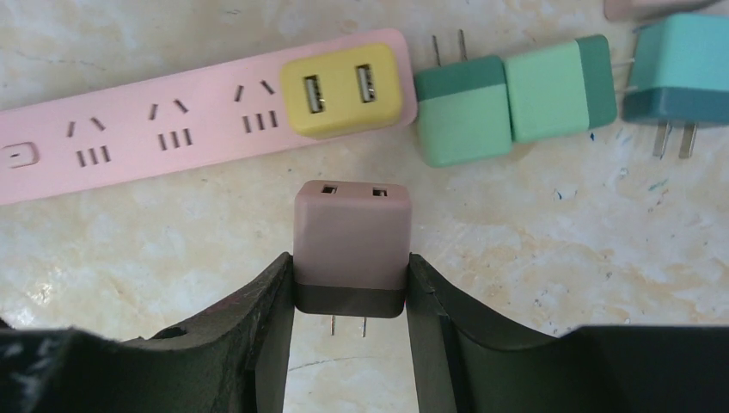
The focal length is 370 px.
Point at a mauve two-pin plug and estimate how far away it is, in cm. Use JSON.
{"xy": [351, 231], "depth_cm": 12.3}
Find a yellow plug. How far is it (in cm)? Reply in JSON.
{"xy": [342, 89], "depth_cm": 12.5}
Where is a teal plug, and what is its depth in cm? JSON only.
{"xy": [679, 74], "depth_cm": 16.2}
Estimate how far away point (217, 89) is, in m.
0.169
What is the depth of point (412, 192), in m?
0.201
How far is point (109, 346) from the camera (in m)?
0.039
